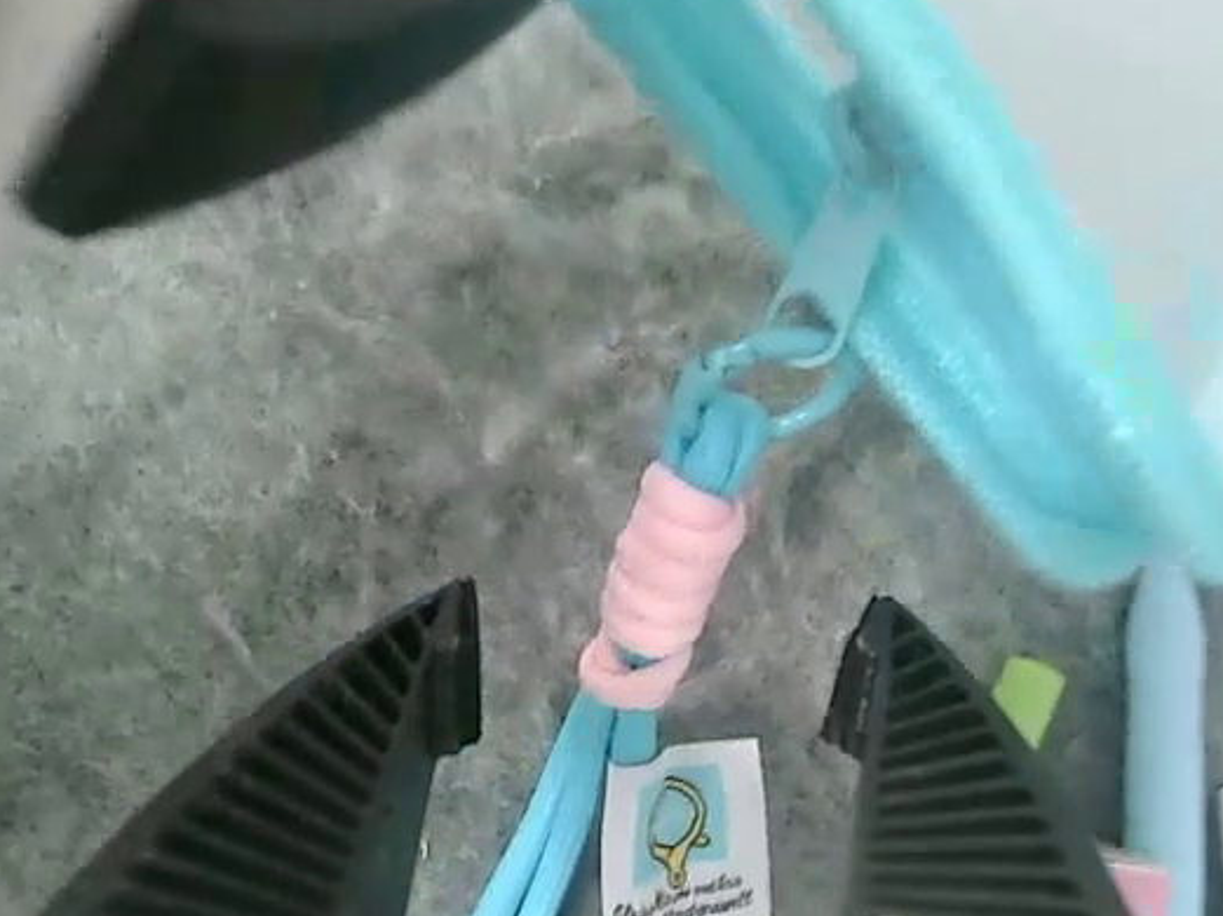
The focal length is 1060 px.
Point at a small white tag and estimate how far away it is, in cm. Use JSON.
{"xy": [684, 846], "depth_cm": 17.0}
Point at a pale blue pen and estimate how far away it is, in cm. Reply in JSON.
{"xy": [1165, 635], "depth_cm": 17.1}
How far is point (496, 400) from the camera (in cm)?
17.7
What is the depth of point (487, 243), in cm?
18.0
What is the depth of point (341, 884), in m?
0.09
